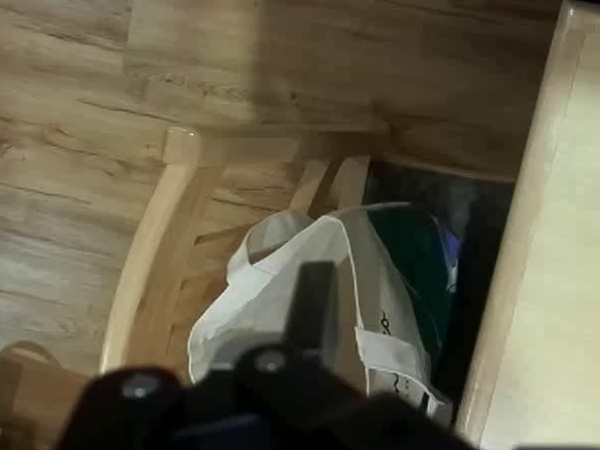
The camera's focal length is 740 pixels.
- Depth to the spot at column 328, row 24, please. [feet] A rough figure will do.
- 5 feet
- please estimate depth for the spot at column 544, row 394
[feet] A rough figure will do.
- 2 feet
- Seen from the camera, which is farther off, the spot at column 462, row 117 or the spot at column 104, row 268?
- the spot at column 104, row 268
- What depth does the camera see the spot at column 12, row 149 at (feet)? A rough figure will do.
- 6 feet
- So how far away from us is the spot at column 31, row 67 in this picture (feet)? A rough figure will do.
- 6 feet
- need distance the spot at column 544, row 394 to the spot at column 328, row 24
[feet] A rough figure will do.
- 3 feet
